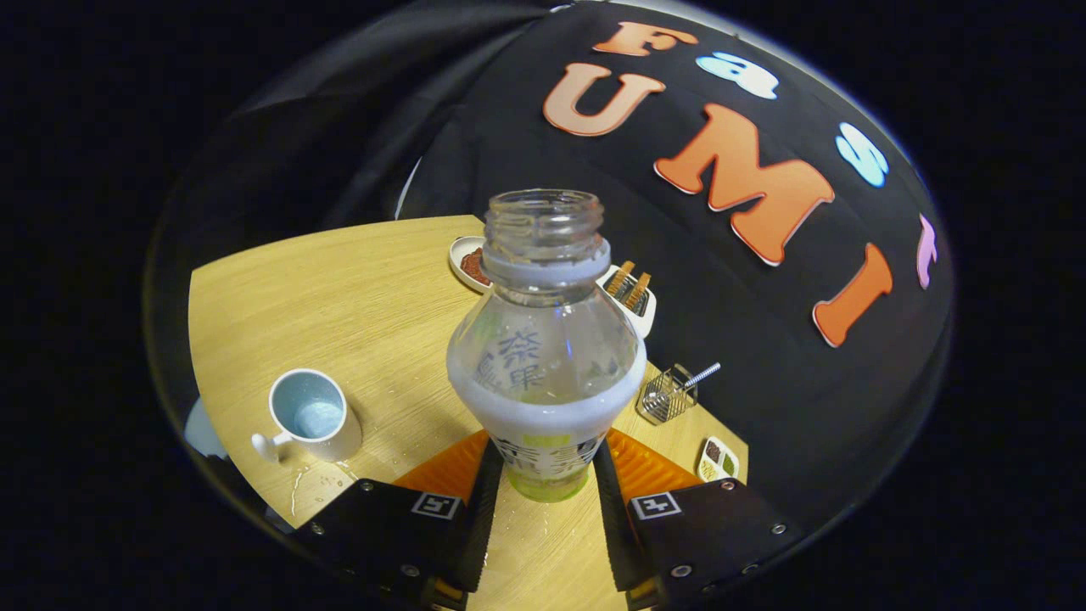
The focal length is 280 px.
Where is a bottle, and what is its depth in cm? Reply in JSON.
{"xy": [545, 339], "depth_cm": 7.3}
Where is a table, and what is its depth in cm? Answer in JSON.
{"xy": [356, 288], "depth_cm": 38.9}
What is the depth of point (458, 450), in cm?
11.7
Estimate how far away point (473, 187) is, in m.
0.78
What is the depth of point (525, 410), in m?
0.07
